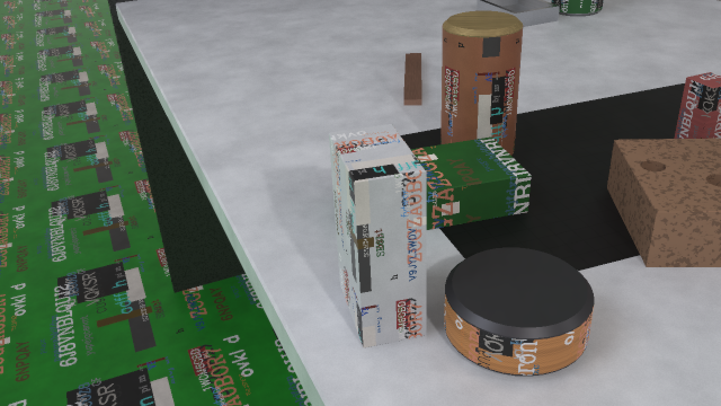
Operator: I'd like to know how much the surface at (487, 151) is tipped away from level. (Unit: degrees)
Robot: 0
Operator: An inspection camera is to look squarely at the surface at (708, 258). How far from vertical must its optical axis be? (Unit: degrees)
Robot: 90
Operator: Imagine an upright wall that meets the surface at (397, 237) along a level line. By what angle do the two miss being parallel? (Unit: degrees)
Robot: 0
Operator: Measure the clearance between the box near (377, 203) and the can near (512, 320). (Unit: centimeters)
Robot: 1
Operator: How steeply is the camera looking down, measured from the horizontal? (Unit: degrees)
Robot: 30
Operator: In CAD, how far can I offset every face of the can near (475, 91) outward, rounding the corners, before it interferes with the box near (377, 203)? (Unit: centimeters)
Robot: 17
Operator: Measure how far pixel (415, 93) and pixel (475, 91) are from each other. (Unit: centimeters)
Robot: 19
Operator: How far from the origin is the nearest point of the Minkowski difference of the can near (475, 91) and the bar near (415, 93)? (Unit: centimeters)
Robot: 10
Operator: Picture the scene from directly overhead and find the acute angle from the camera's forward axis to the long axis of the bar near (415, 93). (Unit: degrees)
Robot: 6
